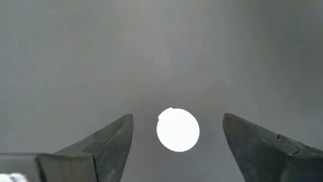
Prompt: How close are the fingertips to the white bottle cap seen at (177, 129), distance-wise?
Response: Around 0.7 centimetres.

